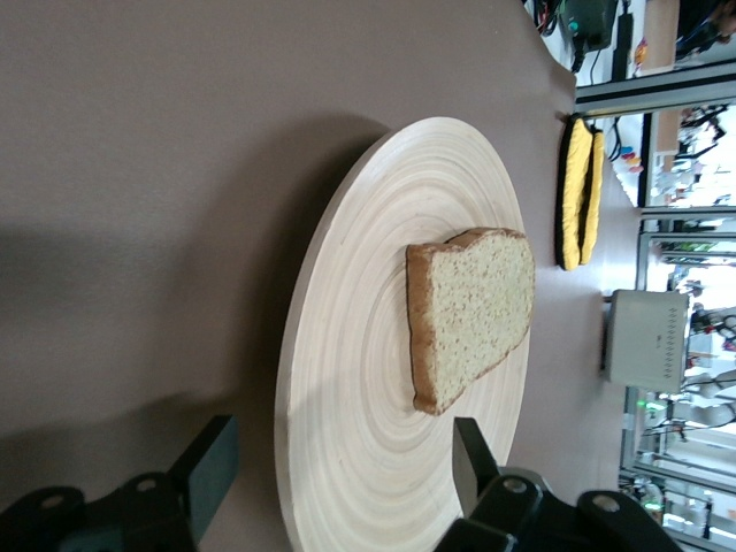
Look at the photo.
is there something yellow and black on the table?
Yes, there's a yellow and black item lying on the table.
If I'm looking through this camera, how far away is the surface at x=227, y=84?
The surface at x=227, y=84 sits about 0.191 m away.
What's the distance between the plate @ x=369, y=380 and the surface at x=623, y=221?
I get 1.332 m.
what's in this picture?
A slice of bread on a pale wooden plate on a brownish table, with black gripper fingers at the edge and a lab-like room behind glass in the background.
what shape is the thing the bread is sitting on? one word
Round
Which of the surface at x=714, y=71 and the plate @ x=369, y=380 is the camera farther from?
The surface at x=714, y=71.
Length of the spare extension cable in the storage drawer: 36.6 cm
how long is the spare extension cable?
The spare extension cable is 36.6 cm long.
